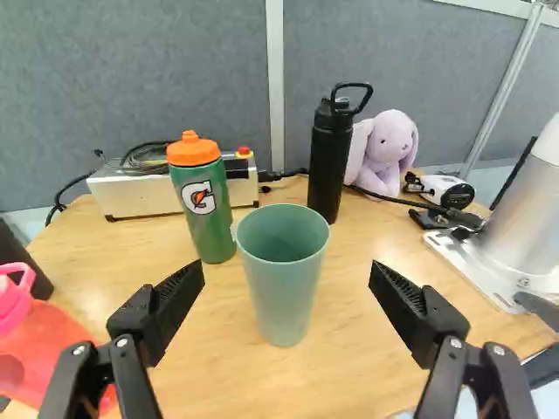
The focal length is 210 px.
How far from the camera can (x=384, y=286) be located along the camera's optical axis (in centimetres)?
15.5

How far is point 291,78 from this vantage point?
1.888 feet

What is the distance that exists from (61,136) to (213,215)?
55.1cm

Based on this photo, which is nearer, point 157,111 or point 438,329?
point 438,329

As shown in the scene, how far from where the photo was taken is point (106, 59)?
0.460 m

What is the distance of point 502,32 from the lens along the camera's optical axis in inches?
24.50

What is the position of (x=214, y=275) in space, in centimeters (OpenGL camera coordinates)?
(-12.4, -9.7, -35.2)

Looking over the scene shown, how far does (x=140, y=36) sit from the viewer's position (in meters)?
0.452

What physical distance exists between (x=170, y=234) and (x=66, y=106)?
1.401ft

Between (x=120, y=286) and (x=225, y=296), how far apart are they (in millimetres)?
172

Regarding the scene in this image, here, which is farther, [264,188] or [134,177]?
[264,188]

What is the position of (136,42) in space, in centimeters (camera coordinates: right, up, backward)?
(-34.1, 39.8, -45.6)

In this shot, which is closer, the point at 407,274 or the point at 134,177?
the point at 407,274

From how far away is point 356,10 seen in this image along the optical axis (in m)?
0.518

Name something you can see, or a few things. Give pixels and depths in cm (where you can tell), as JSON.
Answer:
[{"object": "black flask", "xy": [331, 156], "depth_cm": 37.3}, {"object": "plush toy", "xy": [388, 149], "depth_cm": 48.5}, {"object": "pale green cup", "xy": [283, 271], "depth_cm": 16.7}, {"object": "pink bottle", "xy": [43, 350]}, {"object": "wooden table", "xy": [224, 374], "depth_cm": 23.8}]

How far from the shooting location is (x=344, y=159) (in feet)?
1.262

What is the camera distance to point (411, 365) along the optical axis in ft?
0.815

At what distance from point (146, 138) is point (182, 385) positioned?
59.7cm
